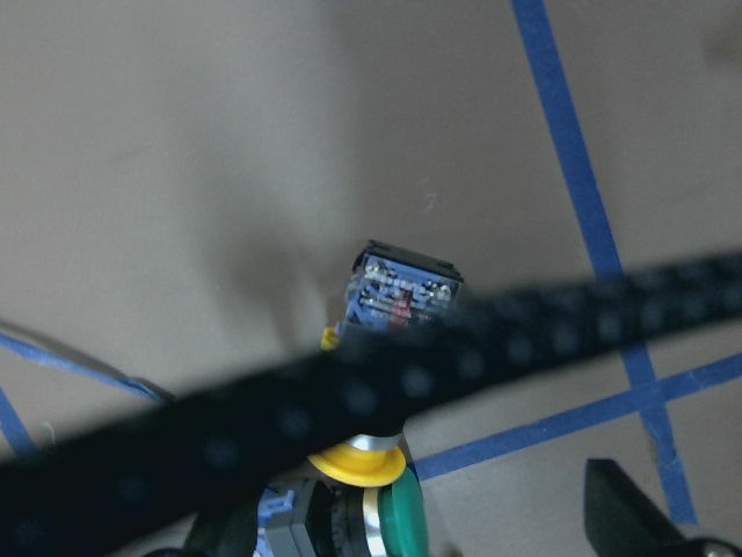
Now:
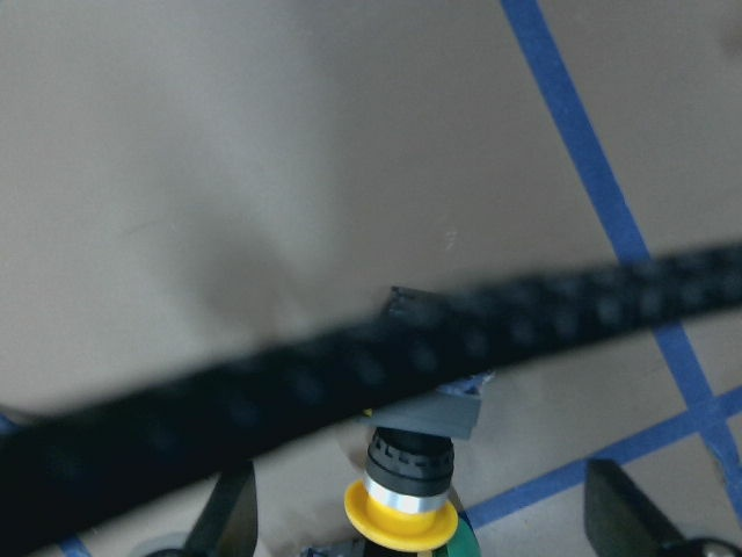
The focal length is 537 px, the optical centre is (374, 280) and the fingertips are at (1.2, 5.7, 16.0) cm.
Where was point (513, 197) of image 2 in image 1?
[493, 170]
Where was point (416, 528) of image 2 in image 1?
[366, 466]
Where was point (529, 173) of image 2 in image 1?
[511, 148]
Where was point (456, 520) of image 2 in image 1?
[403, 465]
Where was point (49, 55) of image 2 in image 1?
out of view
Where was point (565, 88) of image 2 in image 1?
[554, 71]
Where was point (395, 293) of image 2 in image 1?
[371, 244]
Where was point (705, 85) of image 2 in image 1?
[684, 85]
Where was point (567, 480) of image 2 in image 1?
[512, 444]
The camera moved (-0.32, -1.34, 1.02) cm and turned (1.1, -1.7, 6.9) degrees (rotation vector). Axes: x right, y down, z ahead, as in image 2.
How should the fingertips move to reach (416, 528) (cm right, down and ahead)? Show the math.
Match in image 1: (366, 466)
Lens distortion: small
With the camera's turn undone = (366, 466) rotated by (-1.1, 1.7, -6.9) degrees = (405, 476)
Shift in y = 476 − 528 = -52 px
Pixels from centre = 476 − 280 = 196 px
Depth = (focal length × move down − pixels from centre × move ahead) / shift = (537 × (-1.34) − 196 × 1.02) / (-52) = (-719.58 − 199.92) / (-52) = -919.5 / (-52) = 17.7 cm
Right of the camera = (x − centre x) × depth / focal length = (416 − 374) × 17.7 / 537 = 1.4 cm
Down from the camera = (y − centre y) × depth / focal length = (528 − 280) × 17.7 / 537 = 8.2 cm
Offset = (right, down, depth) − fingertips = (1.4, 8.2, 17.7) − (1.2, 5.7, 16.0) = (0.2, 2.5, 1.7) cm
Would the fingertips close on that exact spot? no
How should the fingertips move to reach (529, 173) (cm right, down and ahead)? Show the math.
Match in image 1: (511, 148)
Lens distortion: small
With the camera's turn undone = (511, 148) rotated by (-1.1, 1.7, -6.9) degrees = (511, 141)
Shift in y = 141 − 173 = -32 px
Pixels from centre = 141 − 280 = -139 px
Depth = (focal length × move down − pixels from centre × move ahead) / shift = (537 × (-1.34) − (-139) × 1.02) / (-32) = (-719.58 − (-141.78)) / (-32) = -577.8 / (-32) = 18.1 cm
Right of the camera = (x − centre x) × depth / focal length = (529 − 374) × 18.1 / 537 = 5.2 cm
Down from the camera = (y − centre y) × depth / focal length = (173 − 280) × 18.1 / 537 = -3.6 cm
Offset = (right, down, depth) − fingertips = (5.2, -3.6, 18.1) − (1.2, 5.7, 16.0) = (4.0, -9.3, 2.1) cm
Would the fingertips close on that exact spot? no
